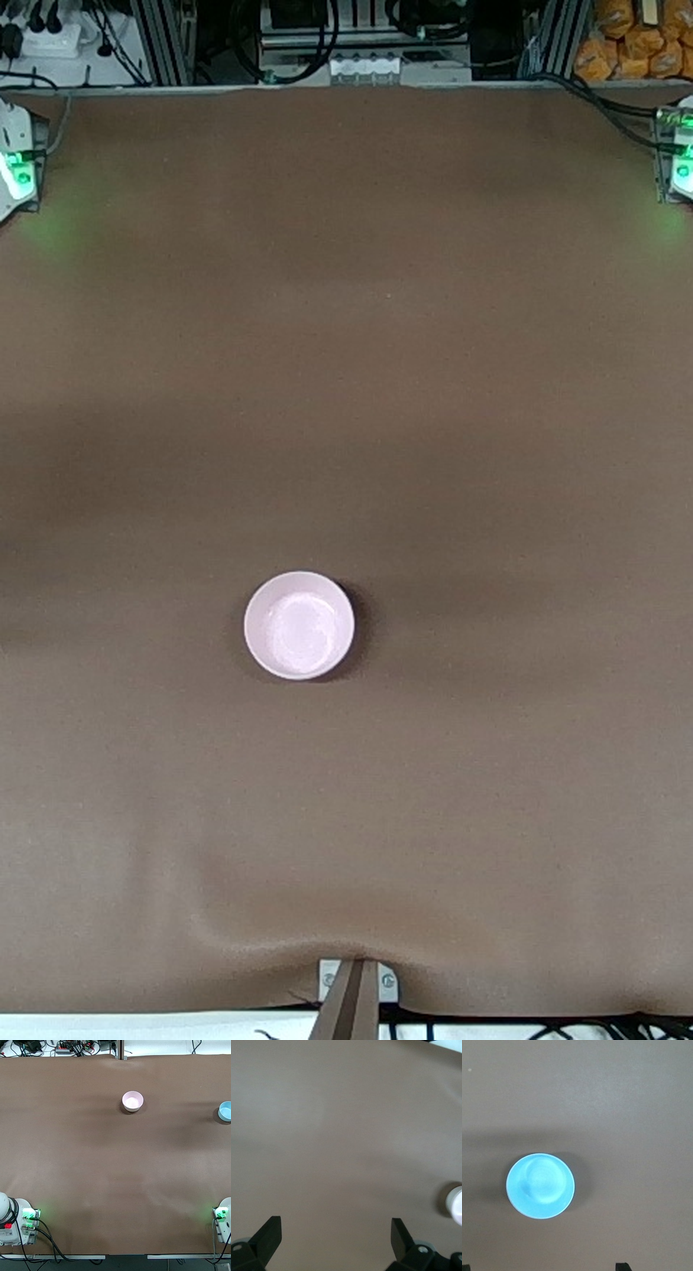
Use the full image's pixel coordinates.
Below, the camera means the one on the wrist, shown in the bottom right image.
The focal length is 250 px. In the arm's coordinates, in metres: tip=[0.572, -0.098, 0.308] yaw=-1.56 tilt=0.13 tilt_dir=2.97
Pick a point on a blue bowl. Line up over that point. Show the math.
Blue bowl: at (540, 1185)
Going straight down, the gripper lands at: (556, 1170)
Gap right in the picture ~ -0.030 m
Gap up in the picture ~ -0.032 m
Picture right, in the arm's axes = (cos(yaw), sin(yaw)) = (cos(-1.56), sin(-1.56)) = (0.011, -1.000)
Picture up, in the arm's axes = (-sin(yaw), cos(yaw)) = (1.000, 0.011)
Move = gap right * picture right + gap up * picture up = -0.030 * (0.011, -1.000) + (-0.032) * (1.000, 0.011) = (-0.032, 0.030) m
New position = tip + move = (0.572, -0.098) + (-0.032, 0.030) = (0.540, -0.068) m
Distance to move = sqrt((-0.032)**2 + 0.030**2) = 0.044 m
Lined up before the move (within 0.02 m)? 0.044 >= 0.02, so no
